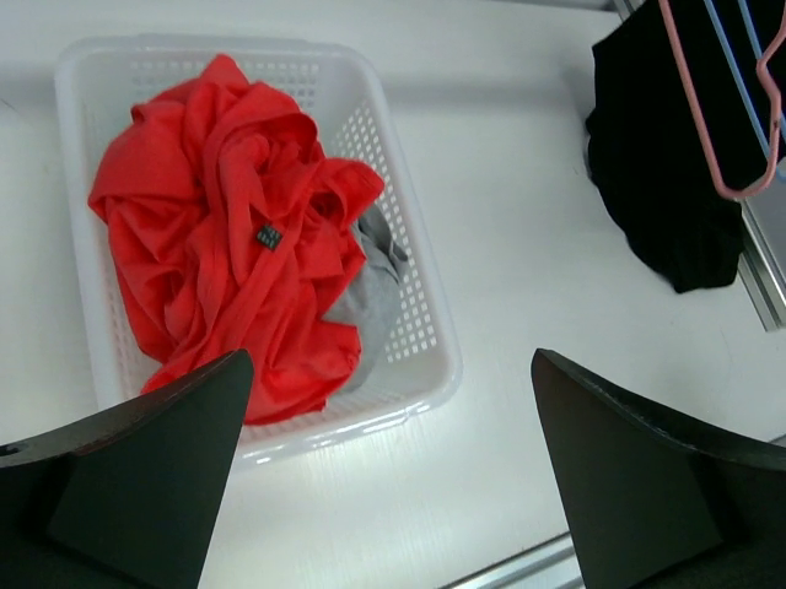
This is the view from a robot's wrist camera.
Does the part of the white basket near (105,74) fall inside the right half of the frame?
No.
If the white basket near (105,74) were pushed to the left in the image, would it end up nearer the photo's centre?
No.
